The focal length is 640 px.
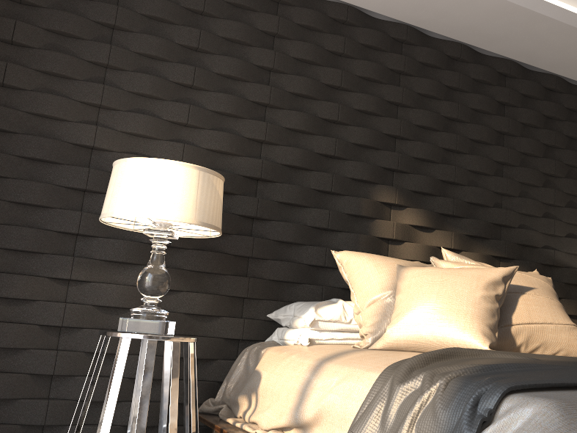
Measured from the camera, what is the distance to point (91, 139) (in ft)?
9.88

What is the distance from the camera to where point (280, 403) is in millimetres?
2445

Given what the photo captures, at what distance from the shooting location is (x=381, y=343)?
2.48 meters

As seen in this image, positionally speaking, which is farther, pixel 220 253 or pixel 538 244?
pixel 538 244

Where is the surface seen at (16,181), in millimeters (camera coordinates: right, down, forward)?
(-1151, -152, 2886)

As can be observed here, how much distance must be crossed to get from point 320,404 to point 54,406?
4.20 feet

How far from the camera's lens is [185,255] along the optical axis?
313 cm

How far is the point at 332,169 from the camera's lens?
138 inches

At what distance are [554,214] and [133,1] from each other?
2.84 metres

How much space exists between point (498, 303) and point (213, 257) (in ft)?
4.49

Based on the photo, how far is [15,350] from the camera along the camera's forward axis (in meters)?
2.83

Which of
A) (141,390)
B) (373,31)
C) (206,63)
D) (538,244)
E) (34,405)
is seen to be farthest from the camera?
(538,244)

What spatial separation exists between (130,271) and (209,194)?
751 millimetres

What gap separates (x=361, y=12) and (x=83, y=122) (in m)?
1.67

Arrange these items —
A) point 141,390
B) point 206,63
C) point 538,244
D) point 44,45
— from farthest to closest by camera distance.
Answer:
point 538,244 → point 206,63 → point 44,45 → point 141,390

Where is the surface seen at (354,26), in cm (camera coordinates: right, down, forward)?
(38, -110, 365)

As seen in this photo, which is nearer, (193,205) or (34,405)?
(193,205)

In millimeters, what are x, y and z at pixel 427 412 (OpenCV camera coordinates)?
(348, 488, 1604)

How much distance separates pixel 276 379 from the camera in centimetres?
256

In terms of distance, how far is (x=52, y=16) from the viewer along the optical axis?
3017 mm

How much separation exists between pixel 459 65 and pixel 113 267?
2371mm

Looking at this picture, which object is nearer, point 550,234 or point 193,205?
point 193,205

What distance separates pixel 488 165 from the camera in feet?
12.7
